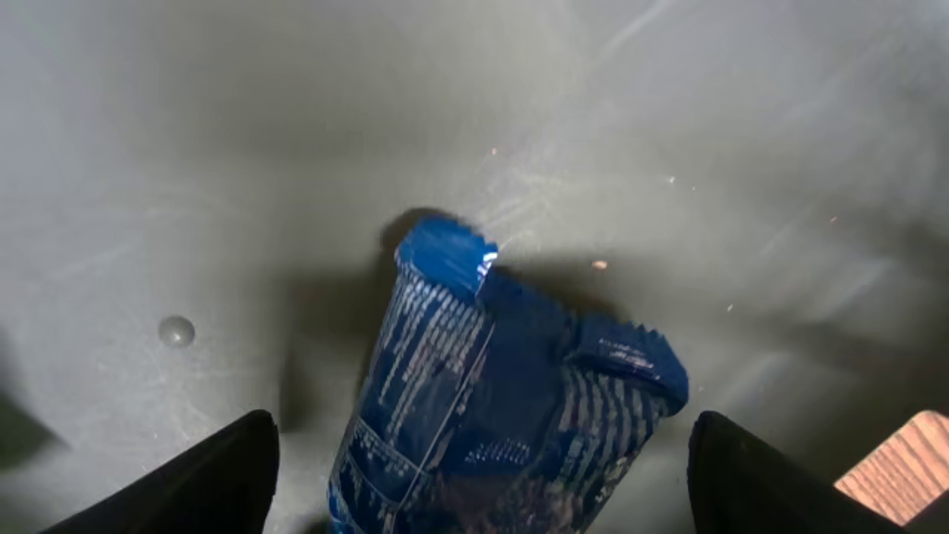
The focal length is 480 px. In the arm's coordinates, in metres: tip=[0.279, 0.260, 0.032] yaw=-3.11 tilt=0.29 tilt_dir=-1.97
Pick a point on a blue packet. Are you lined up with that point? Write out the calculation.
Blue packet: at (522, 390)
Going straight down, the gripper lands at: (472, 439)
Offset right in the picture ≈ 0.007 m
Offset up in the picture ≈ 0.014 m
Picture right, in the arm's axes = (cos(yaw), sin(yaw)) = (cos(-3.11), sin(-3.11)) = (-1.000, -0.032)
Picture up, in the arm's axes = (-sin(yaw), cos(yaw)) = (0.032, -1.000)
Move = offset right × picture right + offset up × picture up = 0.007 × (-1.000, -0.032) + 0.014 × (0.032, -1.000) = (-0.007, -0.014) m
Goal = tip + move = (0.279, 0.260) + (-0.007, -0.014) = (0.272, 0.246) m
Distance to move = √((-0.007)² + (-0.014)²) = 0.016 m
Lined up (within 0.02 m)? 0.016 < 0.02, so yes
